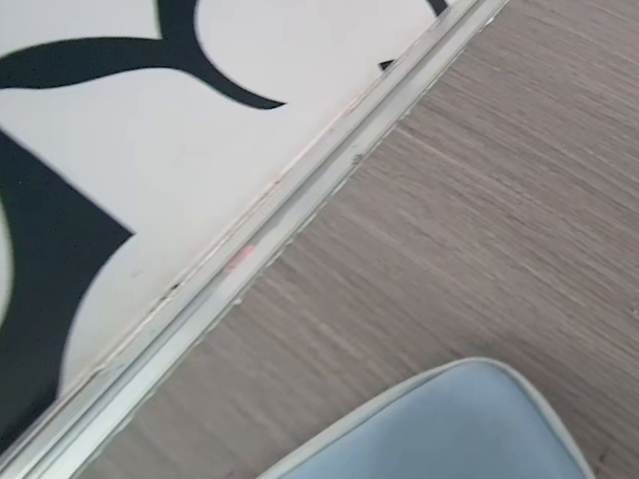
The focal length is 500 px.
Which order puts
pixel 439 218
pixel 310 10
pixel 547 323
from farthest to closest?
pixel 310 10, pixel 439 218, pixel 547 323

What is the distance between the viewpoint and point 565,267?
7.55 inches

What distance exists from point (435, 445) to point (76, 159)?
0.609ft

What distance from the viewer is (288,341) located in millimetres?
219

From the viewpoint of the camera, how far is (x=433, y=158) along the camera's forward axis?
0.238 meters

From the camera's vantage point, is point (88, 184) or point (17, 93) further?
point (88, 184)

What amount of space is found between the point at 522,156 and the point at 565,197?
29 mm

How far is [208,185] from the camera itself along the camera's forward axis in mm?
298

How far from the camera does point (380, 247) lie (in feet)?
0.740

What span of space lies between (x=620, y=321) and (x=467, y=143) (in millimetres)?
107

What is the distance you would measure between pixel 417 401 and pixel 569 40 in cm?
20.1

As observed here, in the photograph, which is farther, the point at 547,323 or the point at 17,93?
the point at 17,93

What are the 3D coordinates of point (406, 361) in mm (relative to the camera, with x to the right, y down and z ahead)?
(34, 45, 198)

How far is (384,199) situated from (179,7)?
11.3cm

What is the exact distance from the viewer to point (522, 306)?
0.191 m

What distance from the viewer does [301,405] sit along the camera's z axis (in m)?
0.205

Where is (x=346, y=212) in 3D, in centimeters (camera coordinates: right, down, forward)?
(1.4, -1.2, 24.0)

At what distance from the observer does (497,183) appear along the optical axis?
0.221 meters

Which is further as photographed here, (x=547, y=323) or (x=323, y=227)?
(x=323, y=227)

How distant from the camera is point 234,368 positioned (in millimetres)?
222

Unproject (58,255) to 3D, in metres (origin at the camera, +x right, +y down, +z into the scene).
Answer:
(-0.104, 0.006, 0.266)

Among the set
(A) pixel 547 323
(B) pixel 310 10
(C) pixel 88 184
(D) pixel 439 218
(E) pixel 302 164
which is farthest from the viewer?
(E) pixel 302 164

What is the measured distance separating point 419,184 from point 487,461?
129mm
